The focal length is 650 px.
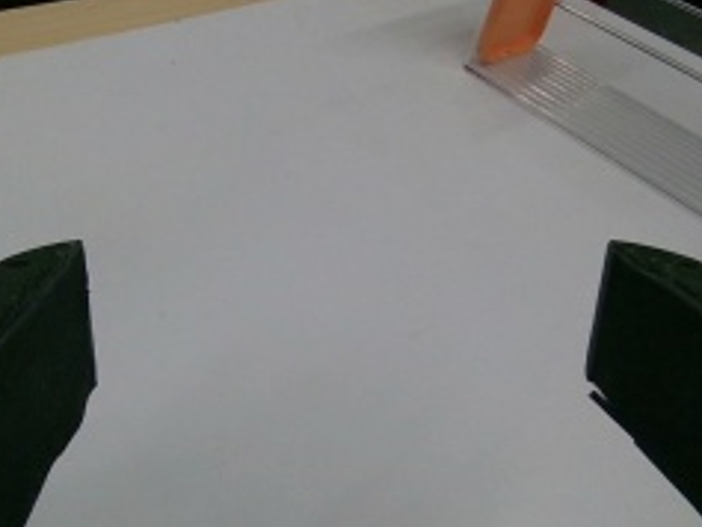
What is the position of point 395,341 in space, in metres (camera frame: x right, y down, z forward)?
(0.019, 0.035, 0.291)

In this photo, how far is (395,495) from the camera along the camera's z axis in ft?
0.783

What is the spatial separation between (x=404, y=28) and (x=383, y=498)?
0.398 meters

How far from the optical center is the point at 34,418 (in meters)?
0.076

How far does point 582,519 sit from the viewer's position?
0.817 ft

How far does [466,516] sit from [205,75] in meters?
0.312

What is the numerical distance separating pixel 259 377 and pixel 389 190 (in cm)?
15.0

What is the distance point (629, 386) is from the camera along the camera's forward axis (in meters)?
0.095

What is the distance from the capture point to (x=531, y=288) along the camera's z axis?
33.6 centimetres

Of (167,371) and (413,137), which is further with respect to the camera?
(413,137)

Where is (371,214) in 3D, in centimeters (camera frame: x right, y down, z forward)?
(1.0, -2.6, 35.1)

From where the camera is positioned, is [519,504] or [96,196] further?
[96,196]

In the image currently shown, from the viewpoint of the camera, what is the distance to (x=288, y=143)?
38.1 cm

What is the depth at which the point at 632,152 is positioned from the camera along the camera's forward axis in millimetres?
452

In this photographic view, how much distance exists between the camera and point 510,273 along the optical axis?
1.119 feet

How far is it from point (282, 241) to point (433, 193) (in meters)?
0.102

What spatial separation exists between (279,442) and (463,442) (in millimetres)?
75

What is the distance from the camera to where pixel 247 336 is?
275mm

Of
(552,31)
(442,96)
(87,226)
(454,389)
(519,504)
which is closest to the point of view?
(519,504)

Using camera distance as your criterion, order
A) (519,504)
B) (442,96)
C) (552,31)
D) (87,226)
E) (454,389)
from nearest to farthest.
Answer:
(519,504), (454,389), (87,226), (442,96), (552,31)

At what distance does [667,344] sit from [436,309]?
224 mm

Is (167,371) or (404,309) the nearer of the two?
(167,371)

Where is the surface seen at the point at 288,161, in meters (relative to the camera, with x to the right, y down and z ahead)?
(-0.036, -0.059, 0.370)
